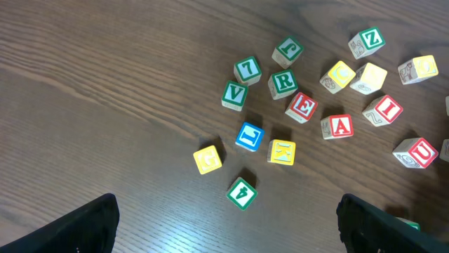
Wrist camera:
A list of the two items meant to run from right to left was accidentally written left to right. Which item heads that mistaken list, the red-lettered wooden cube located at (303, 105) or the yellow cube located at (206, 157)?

the yellow cube

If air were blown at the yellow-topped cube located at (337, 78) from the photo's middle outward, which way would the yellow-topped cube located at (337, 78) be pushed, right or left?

right

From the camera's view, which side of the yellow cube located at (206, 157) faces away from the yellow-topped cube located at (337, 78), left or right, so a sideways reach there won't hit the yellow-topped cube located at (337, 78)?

left

